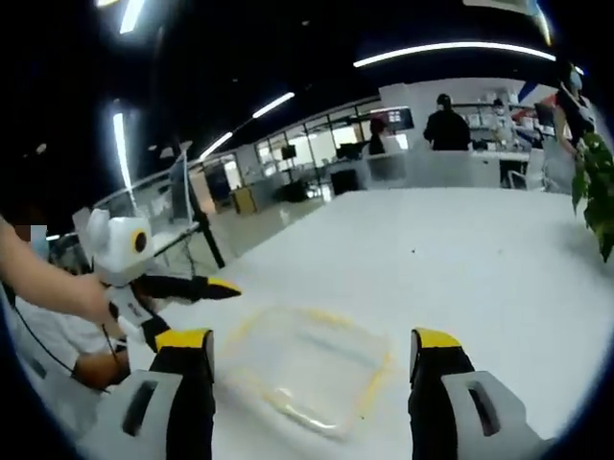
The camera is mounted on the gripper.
Q1. depth check: the spot at pixel (x=354, y=363) beyond the spot at pixel (x=335, y=175)? (yes/no)
A1. no

Q2. For the log: distance between the spot at pixel (x=363, y=127) and the spot at pixel (x=335, y=175), in feet? Reply in plain English.
A2. I get 5.4 feet.

Q3. Tell me the distance from the viewpoint to the spot at pixel (x=210, y=190). (Unit: feet) Reply in plain English.
A3. 16.2 feet from the camera.

Q4. Depth to the spot at pixel (x=363, y=127), please. (Unit: feet) Reply in plain English.
A4. 15.1 feet.

Q5. is the camera less than 30 feet away from the spot at pixel (x=345, y=152)
(yes/no)
A5. yes

Q6. Say the depth of the spot at pixel (x=269, y=274). (Unit: feet) Reply in plain English.
A6. Looks like 1.6 feet.

